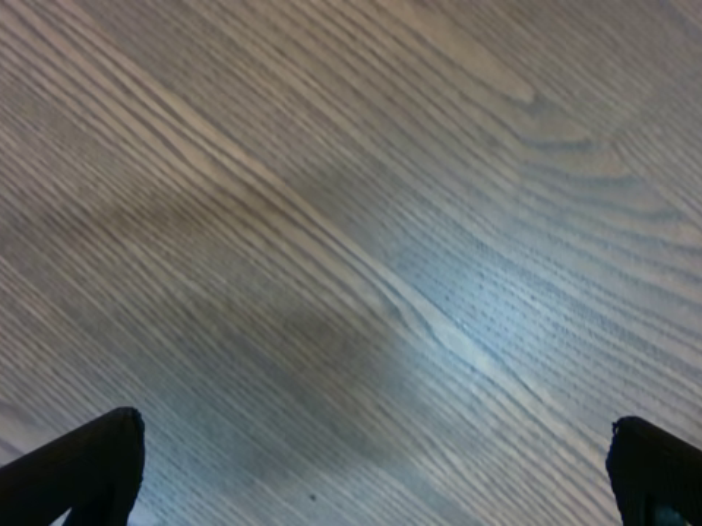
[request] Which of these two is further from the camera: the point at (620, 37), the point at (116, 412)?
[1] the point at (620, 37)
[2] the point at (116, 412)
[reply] 1
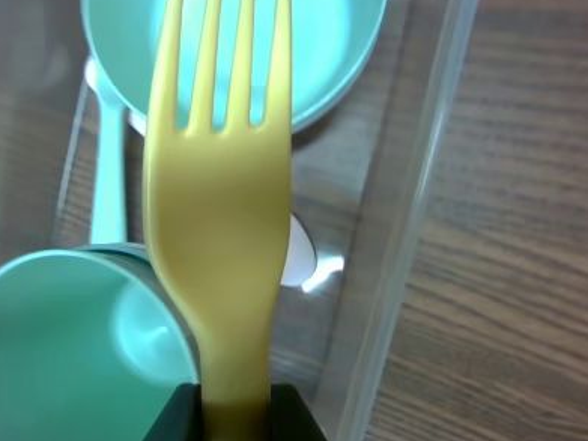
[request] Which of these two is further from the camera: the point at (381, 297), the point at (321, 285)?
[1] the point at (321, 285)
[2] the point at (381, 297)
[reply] 1
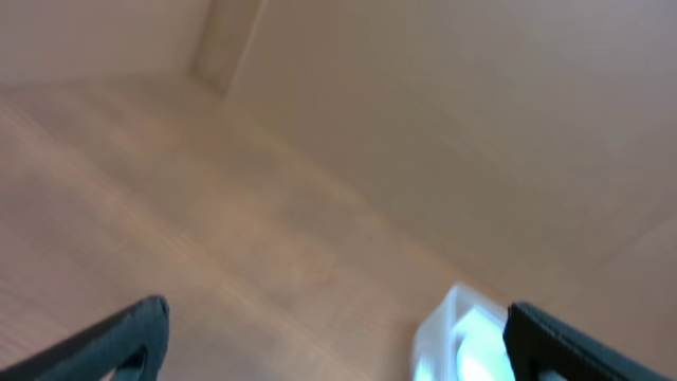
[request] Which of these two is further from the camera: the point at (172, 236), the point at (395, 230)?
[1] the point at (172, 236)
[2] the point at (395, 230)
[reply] 2
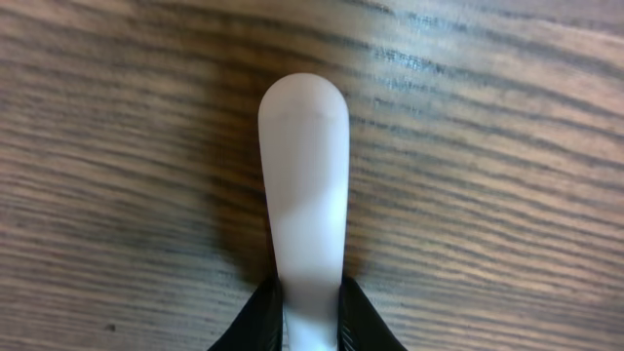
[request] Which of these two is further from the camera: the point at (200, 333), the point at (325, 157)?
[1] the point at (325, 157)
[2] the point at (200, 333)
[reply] 2
